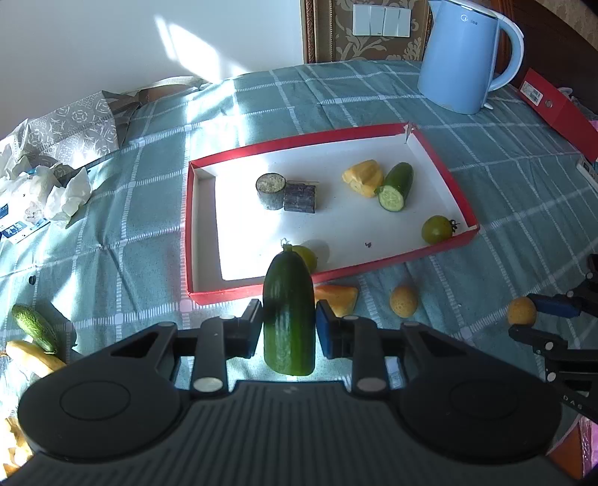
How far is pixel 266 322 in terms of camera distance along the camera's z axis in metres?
0.144

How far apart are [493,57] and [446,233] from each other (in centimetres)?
41.8

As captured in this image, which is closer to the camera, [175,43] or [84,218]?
[84,218]

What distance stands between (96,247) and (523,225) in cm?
59.6

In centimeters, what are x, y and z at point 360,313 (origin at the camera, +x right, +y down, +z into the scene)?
(6.8, 7.3, 25.5)

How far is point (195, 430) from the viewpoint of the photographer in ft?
0.146

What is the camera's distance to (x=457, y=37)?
0.335 metres

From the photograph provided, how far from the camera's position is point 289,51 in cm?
62.9

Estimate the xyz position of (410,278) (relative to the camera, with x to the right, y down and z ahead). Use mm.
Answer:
(126, 43, 270)

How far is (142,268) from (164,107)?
1.237 ft

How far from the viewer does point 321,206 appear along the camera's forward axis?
32.1cm

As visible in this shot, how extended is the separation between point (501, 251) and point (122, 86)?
35.29 inches

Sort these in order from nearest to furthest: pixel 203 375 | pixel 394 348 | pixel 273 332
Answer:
pixel 203 375 < pixel 394 348 < pixel 273 332

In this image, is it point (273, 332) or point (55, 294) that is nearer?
point (273, 332)

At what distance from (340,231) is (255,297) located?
115mm

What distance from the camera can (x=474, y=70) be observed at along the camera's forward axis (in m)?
0.369

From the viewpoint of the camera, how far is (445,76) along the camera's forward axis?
16.00 inches

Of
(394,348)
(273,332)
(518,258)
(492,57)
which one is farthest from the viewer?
(492,57)

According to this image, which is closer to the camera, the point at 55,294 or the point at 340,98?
the point at 55,294

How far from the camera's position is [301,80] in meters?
0.509

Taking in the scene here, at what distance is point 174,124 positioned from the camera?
0.446 m

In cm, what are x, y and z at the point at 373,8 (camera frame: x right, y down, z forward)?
(20.6, -56.3, 49.2)

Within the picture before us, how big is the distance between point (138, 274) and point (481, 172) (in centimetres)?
49.4
